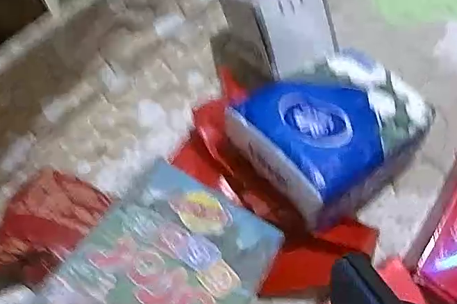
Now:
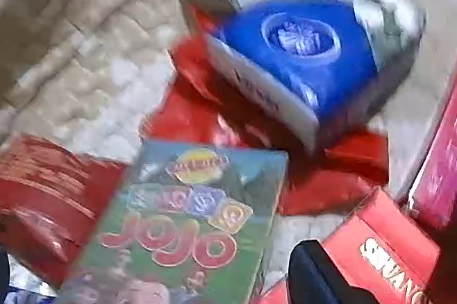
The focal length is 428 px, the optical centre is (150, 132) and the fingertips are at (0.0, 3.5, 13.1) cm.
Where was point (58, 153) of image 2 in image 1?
[91, 192]
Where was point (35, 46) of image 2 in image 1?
[66, 78]
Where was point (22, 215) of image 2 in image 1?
[55, 253]
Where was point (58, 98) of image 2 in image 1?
[82, 133]
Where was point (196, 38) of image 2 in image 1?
[219, 100]
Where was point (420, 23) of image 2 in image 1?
[429, 116]
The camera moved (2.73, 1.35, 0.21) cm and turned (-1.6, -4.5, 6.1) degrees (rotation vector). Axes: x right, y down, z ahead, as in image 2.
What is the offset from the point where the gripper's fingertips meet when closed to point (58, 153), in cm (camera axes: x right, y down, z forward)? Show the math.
Same point in image 1: (91, 192)
Lens distortion: small
Corrected for the turn = (91, 192) rotated by (1.6, 4.5, -6.1) degrees = (131, 184)
Parallax in x = 131 - 58 = 73 px
Pixels from centre = 131 - 150 = -19 px
Depth = (focal length · move right - pixels from centre · move ahead) / parallax = (428 · 2.73 - (-19) · 0.21) / 73 = (1168.44 - (-3.99)) / 73 = 1172.43 / 73 = 16.1 cm
Right of the camera = (x - centre x) · depth / focal length = (58 - 150) · 16.1 / 428 = -3.5 cm
Down from the camera = (y - centre y) · depth / focal length = (153 - 132) · 16.1 / 428 = 0.8 cm
From the fingertips = (right, down, depth) - fingertips = (-3.5, 0.8, 16.1) - (0.0, 3.5, 13.1) = (-3.5, -2.7, 3.0) cm
Between the fingers? no
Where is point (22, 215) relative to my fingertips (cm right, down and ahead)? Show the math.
Same point in image 1: (55, 253)
Lens distortion: small
Corrected for the turn = (55, 253) rotated by (1.6, 4.5, -6.1) degrees = (103, 246)
Parallax in x = 103 - 22 = 81 px
Pixels from centre = 103 - 150 = -47 px
Depth = (focal length · move right - pixels from centre · move ahead) / parallax = (428 · 2.73 - (-47) · 0.21) / 81 = (1168.44 - (-9.87)) / 81 = 1178.31 / 81 = 14.5 cm
Right of the camera ≈ -4.6 cm
Down from the camera ≈ 3.0 cm
From the fingertips = (right, down, depth) - fingertips = (-4.6, 3.0, 14.5) - (0.0, 3.5, 13.1) = (-4.6, -0.5, 1.4) cm
Between the fingers? no
